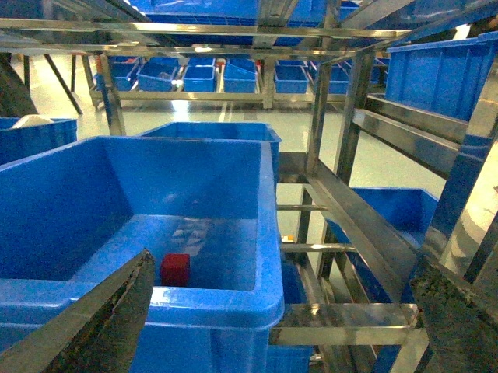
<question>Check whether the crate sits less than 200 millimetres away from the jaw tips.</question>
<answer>Yes</answer>
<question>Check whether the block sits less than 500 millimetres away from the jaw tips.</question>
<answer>Yes</answer>
